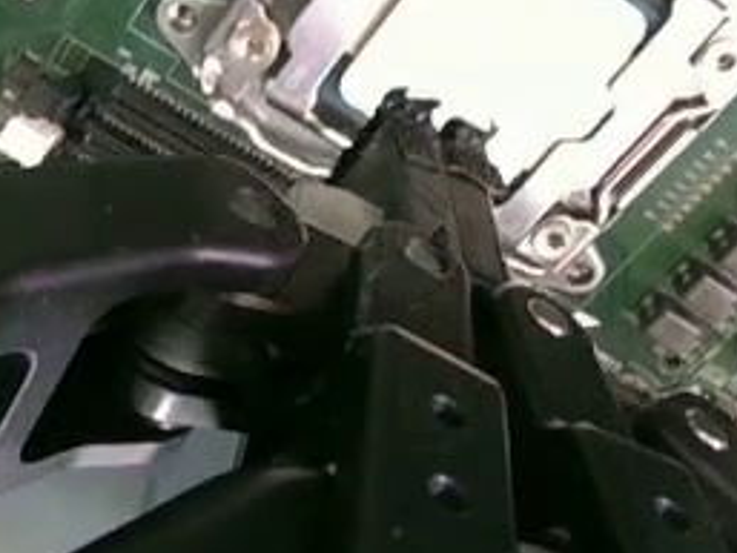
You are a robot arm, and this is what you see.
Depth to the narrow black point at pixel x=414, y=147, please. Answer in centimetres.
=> 15.0 centimetres.
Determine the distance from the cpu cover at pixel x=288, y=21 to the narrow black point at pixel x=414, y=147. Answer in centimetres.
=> 5.8 centimetres.
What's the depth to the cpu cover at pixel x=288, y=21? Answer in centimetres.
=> 19.6 centimetres.
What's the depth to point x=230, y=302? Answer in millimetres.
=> 106 millimetres.
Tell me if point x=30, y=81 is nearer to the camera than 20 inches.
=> Yes.
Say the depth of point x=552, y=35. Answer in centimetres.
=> 19.6 centimetres.
